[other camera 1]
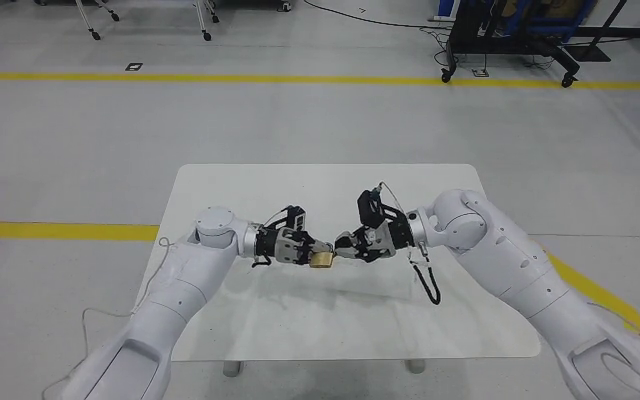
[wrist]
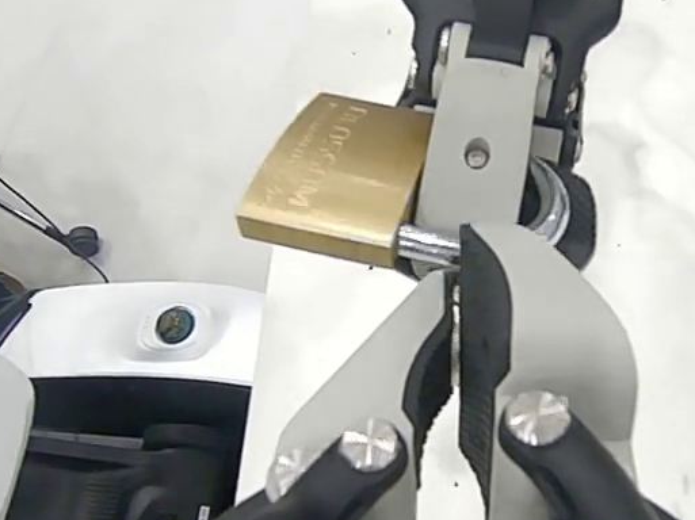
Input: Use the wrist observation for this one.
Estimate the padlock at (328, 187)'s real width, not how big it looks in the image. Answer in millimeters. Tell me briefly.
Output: Maybe 35 mm.
